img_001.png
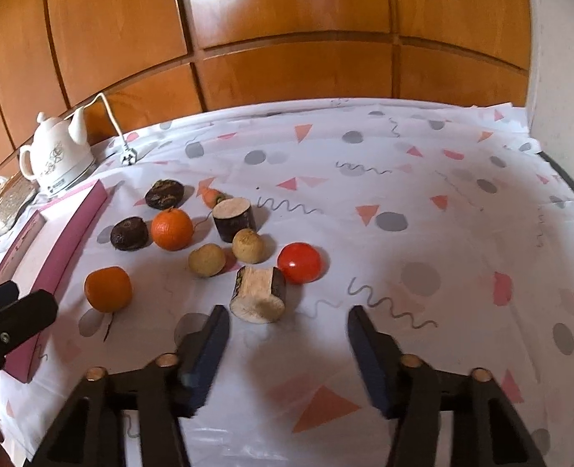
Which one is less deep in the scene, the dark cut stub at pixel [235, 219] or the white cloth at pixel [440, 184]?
It's the dark cut stub.
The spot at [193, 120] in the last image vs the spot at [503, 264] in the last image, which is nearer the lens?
The spot at [503, 264] in the last image, by the look of it.
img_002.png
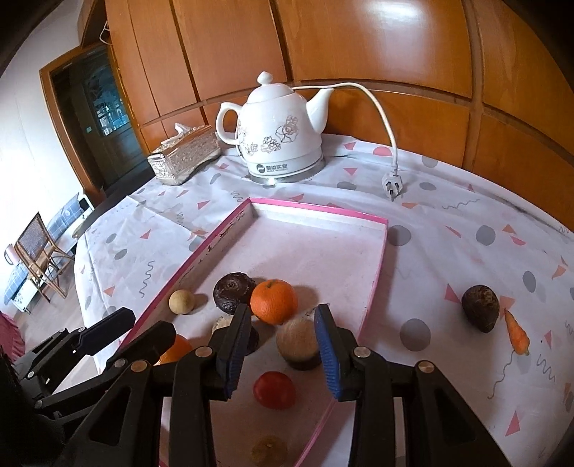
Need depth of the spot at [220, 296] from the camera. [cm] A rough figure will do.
It's roughly 19 centimeters from the lens.
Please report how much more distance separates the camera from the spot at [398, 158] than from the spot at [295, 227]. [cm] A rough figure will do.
About 5 centimeters further away.
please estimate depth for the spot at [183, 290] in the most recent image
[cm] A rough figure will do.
That's 21 centimeters.
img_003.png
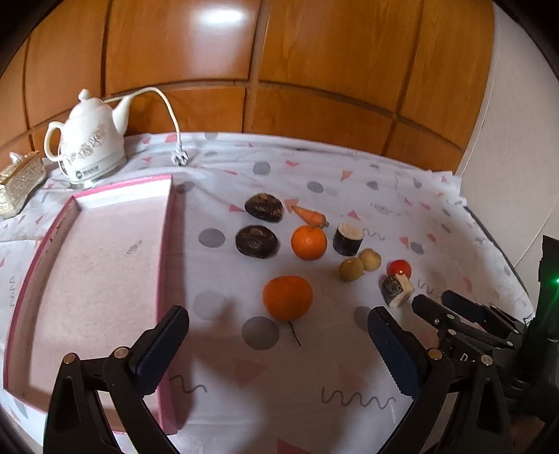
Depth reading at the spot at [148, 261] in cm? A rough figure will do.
19 centimeters or so.
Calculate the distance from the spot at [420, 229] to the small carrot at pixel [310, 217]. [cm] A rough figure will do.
About 23 centimeters apart.
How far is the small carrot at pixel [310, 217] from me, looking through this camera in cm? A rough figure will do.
28 centimeters from the camera.
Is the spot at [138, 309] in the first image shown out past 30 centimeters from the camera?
no
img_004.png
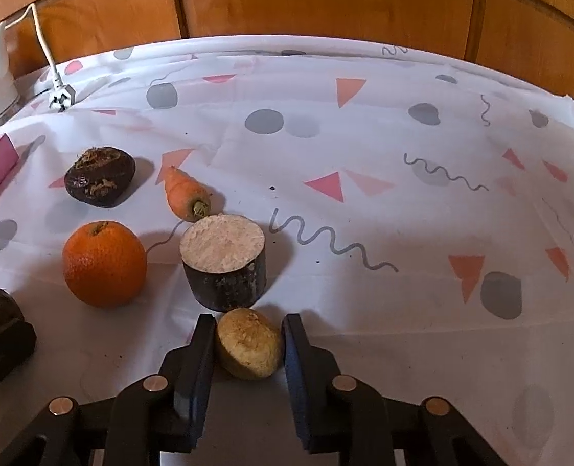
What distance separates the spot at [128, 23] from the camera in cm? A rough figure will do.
The depth is 33 centimeters.
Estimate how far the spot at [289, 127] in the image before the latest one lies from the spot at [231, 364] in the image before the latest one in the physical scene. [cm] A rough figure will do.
About 50 centimeters apart.
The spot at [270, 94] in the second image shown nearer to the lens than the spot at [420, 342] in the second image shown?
no
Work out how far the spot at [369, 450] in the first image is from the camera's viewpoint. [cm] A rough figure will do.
It's about 9 centimeters away.
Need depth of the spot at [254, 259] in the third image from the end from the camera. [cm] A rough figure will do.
Roughly 25 centimeters.
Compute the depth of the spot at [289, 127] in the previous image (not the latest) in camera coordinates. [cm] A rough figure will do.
46 centimeters or so.
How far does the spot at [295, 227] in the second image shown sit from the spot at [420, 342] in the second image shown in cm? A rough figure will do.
That's roughly 20 centimeters.
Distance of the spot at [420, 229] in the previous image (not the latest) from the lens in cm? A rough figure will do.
Looks like 34 centimeters.
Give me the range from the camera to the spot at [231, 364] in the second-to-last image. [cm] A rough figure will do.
It's 14 centimeters away.
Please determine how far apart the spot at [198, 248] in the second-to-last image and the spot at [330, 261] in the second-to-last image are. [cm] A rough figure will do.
They're about 15 centimeters apart.
